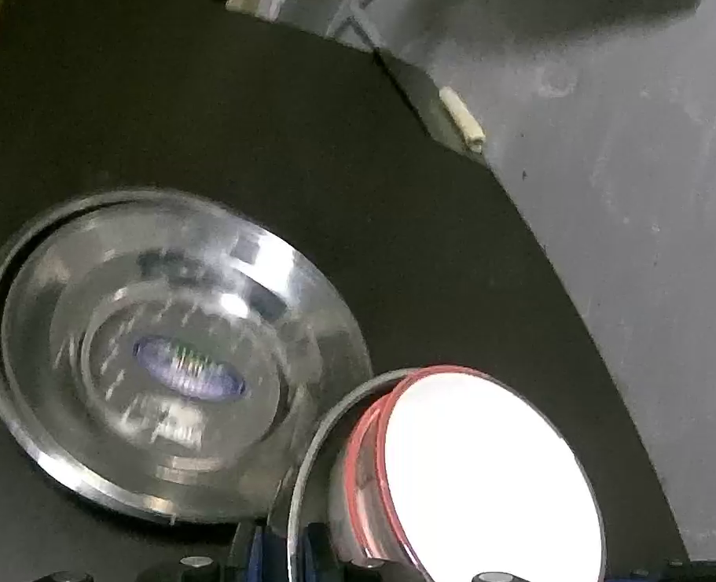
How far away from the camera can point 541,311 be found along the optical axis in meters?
0.47

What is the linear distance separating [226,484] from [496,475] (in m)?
0.11

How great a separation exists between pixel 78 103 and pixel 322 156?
18.3cm

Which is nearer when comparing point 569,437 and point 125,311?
point 125,311

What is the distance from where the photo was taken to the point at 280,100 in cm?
46.7

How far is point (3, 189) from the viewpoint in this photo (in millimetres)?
266

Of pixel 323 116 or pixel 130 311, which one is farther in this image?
pixel 323 116

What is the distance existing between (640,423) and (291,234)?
33.0 centimetres

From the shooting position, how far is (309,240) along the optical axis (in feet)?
1.20

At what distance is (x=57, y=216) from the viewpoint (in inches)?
9.28

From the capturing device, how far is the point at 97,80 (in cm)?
36.7

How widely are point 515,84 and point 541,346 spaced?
30.7 centimetres

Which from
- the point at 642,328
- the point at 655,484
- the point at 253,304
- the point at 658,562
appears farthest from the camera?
the point at 642,328

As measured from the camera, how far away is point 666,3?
443mm

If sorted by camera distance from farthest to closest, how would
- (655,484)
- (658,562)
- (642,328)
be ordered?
(642,328) → (655,484) → (658,562)

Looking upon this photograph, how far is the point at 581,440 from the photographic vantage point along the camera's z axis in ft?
1.29

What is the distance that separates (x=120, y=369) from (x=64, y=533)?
73mm

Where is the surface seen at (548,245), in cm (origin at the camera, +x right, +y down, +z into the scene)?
(18.5, -4.8, 54.9)

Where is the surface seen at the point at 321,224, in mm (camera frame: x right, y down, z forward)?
(-23, -43, 382)

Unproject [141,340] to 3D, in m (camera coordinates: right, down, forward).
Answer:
(-0.094, 0.020, 0.243)

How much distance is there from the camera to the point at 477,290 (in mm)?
435

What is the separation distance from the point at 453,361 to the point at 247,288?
14.6 centimetres

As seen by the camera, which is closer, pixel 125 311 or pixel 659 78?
pixel 125 311
